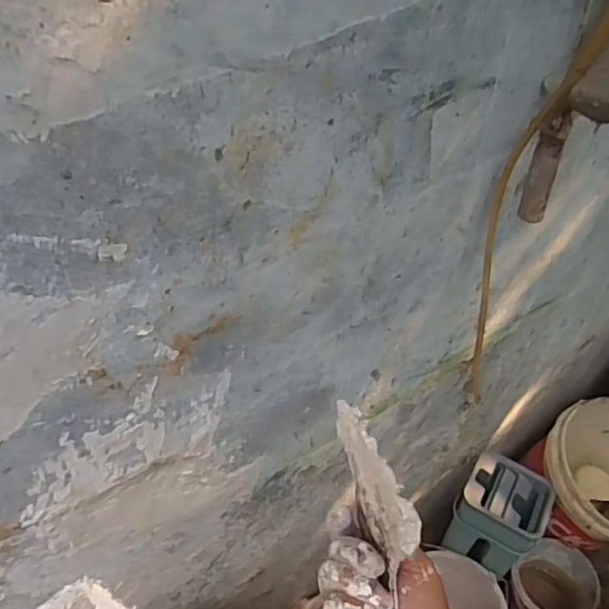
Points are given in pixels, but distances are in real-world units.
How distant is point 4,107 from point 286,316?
312mm

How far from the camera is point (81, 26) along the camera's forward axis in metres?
0.321

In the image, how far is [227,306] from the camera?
0.524 m

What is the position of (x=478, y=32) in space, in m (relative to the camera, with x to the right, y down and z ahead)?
(0.146, -0.226, 0.475)

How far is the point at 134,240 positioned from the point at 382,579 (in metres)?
0.282

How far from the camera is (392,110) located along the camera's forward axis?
0.480m

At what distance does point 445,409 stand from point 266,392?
48.6 cm

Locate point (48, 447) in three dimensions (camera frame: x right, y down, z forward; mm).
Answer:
(-212, 121, 520)

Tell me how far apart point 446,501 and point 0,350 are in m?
1.130

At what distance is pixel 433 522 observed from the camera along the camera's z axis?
134.3cm

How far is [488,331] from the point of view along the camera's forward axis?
2.971 ft

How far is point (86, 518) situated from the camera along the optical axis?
2.027 feet

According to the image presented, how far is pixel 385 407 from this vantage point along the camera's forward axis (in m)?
0.858

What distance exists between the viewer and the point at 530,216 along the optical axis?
0.649 meters

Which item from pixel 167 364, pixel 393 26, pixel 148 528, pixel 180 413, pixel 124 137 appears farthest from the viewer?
pixel 148 528

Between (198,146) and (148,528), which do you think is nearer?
(198,146)

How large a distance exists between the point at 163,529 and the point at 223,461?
0.116 metres

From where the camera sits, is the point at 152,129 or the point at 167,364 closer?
the point at 152,129

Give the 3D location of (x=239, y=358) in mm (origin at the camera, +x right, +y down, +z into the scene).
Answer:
(-61, 54, 586)

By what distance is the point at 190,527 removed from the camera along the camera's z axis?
29.86 inches

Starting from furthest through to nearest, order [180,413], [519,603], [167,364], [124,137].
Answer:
[519,603] > [180,413] > [167,364] > [124,137]

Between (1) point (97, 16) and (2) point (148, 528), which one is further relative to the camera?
(2) point (148, 528)

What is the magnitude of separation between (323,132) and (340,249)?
132 mm
